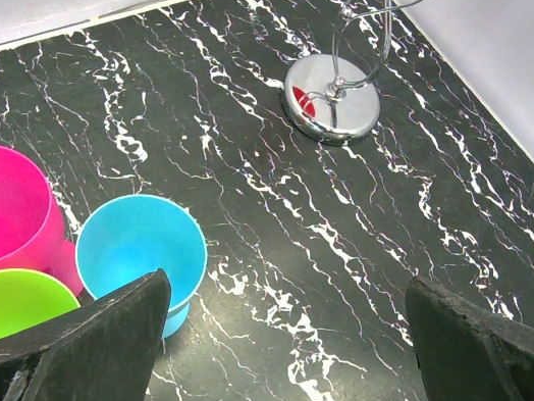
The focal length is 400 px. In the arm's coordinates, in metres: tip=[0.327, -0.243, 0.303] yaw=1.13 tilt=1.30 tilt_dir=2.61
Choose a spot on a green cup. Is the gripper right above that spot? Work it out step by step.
Green cup: pixel (13, 300)
Spot straight below the gripper: (203, 362)
Error right in the image ≈ -0.135 m
Error up in the image ≈ 0.019 m
Image right, in the arm's axes = (cos(yaw), sin(yaw)) = (cos(1.13), sin(1.13)) = (0.427, 0.904)
Image up, in the arm's axes = (-sin(yaw), cos(yaw)) = (-0.904, 0.427)
Move = error right × image right + error up × image up = -0.135 × (0.427, 0.904) + 0.019 × (-0.904, 0.427) = (-0.075, -0.114) m
Target = tip + move = (0.327, -0.243) + (-0.075, -0.114) = (0.252, -0.357) m
Length of the move = √((-0.075)² + (-0.114)²) = 0.136 m
Lined up (within 0.02 m)? 0.136 ≥ 0.02, so no
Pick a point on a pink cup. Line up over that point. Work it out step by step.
Pink cup: pixel (17, 226)
Spot straight below the gripper: (203, 362)
Error right in the image ≈ -0.169 m
Error up in the image ≈ 0.096 m
Image right, in the arm's axes = (cos(yaw), sin(yaw)) = (cos(1.13), sin(1.13)) = (0.427, 0.904)
Image up, in the arm's axes = (-sin(yaw), cos(yaw)) = (-0.904, 0.427)
Move = error right × image right + error up × image up = -0.169 × (0.427, 0.904) + 0.096 × (-0.904, 0.427) = (-0.159, -0.112) m
Target = tip + move = (0.327, -0.243) + (-0.159, -0.112) = (0.168, -0.355) m
Length of the move = √((-0.159)² + (-0.112)²) = 0.194 m
Lined up already (within 0.02 m)? 0.194 ≥ 0.02, so no
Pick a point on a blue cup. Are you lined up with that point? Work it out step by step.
Blue cup: pixel (138, 234)
Spot straight below the gripper: (203, 362)
Error right in the image ≈ -0.070 m
Error up in the image ≈ 0.084 m
Image right, in the arm's axes = (cos(yaw), sin(yaw)) = (cos(1.13), sin(1.13)) = (0.427, 0.904)
Image up, in the arm's axes = (-sin(yaw), cos(yaw)) = (-0.904, 0.427)
Move = error right × image right + error up × image up = -0.070 × (0.427, 0.904) + 0.084 × (-0.904, 0.427) = (-0.106, -0.027) m
Target = tip + move = (0.327, -0.243) + (-0.106, -0.027) = (0.221, -0.270) m
Length of the move = √((-0.106)² + (-0.027)²) = 0.109 m
Lined up (within 0.02 m)? 0.109 ≥ 0.02, so no
